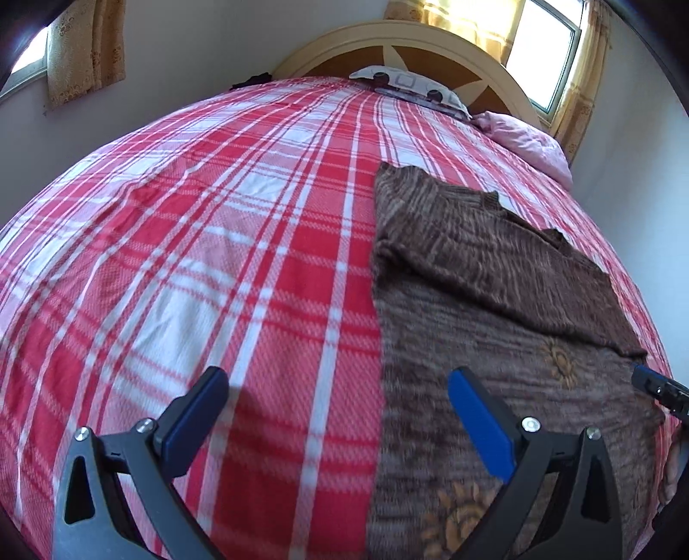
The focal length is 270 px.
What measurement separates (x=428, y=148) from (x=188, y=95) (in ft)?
5.478

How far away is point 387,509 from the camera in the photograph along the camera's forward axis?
0.083m

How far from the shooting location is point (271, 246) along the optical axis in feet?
0.574

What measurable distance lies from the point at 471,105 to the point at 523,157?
1.936ft

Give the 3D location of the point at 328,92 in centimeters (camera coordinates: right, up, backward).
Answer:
(-3.4, 70.8, -73.3)

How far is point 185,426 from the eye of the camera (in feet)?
0.220

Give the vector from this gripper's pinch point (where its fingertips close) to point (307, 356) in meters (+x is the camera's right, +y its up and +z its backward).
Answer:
(-0.015, 0.003, 0.002)

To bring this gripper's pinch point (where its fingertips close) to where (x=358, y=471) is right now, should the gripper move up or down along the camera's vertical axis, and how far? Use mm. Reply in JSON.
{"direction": "down", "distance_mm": 42}

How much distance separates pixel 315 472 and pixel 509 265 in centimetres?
23.6

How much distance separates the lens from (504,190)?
400mm

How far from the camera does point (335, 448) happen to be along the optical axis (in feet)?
0.334

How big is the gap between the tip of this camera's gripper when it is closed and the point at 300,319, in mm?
31

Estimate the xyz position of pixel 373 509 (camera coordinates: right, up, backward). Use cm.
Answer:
(1.5, -9.1, -8.3)

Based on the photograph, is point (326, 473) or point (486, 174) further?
point (486, 174)

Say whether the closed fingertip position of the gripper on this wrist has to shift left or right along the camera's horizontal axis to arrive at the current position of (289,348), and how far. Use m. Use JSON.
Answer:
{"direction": "left", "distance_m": 0.024}

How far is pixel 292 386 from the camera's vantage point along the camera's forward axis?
0.384 ft

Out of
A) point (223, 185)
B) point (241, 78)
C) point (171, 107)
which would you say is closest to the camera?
point (223, 185)

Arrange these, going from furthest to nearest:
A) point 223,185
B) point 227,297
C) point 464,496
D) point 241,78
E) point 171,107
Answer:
point 241,78 > point 171,107 > point 223,185 > point 227,297 > point 464,496

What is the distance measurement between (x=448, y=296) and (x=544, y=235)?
0.893 feet

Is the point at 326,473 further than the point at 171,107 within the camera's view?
No

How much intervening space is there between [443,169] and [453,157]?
133 mm

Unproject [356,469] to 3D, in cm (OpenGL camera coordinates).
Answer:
(0.8, -7.6, -9.6)

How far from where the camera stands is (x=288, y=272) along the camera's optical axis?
0.532 feet

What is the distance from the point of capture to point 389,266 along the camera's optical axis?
0.169m

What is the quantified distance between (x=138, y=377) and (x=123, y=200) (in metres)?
0.181

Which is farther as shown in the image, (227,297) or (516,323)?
(516,323)

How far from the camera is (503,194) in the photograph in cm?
37.3
